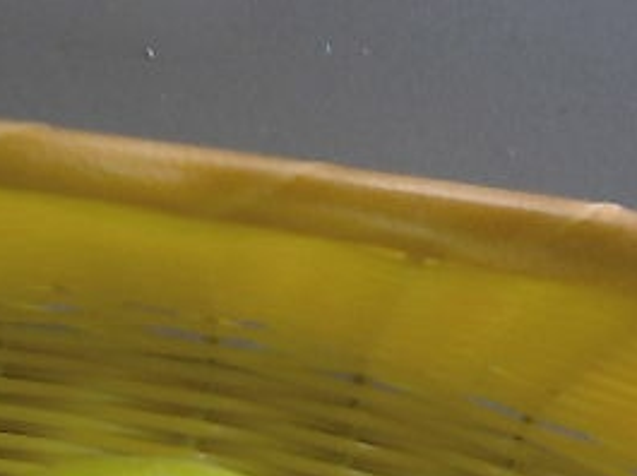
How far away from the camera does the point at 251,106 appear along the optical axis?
0.239 m

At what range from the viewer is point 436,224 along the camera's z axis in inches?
6.50

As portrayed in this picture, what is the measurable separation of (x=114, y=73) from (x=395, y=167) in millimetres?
64

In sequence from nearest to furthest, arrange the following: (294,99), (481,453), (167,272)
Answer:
(167,272) → (481,453) → (294,99)

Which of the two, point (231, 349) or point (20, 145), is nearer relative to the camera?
point (20, 145)

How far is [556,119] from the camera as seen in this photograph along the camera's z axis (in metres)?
0.234

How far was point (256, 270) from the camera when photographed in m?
0.186

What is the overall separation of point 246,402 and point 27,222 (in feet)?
0.204

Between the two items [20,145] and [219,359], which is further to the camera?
[219,359]

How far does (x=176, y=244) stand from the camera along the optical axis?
0.181 meters

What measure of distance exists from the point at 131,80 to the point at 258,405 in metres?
0.076

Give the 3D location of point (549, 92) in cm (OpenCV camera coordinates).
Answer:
(4.9, -3.1, 23.4)

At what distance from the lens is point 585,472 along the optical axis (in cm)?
21.5

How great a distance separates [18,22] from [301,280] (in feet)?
0.333

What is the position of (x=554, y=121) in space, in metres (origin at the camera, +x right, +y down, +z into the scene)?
(0.049, -0.024, 0.234)

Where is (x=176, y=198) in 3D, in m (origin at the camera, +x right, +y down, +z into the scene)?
(-0.021, -0.006, 0.168)

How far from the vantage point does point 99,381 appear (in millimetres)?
225

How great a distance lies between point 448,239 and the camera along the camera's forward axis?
166 mm

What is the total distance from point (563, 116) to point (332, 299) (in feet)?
0.241

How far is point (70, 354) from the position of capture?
226mm

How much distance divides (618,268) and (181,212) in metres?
0.066

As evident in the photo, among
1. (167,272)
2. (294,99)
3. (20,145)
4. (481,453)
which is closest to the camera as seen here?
(20,145)
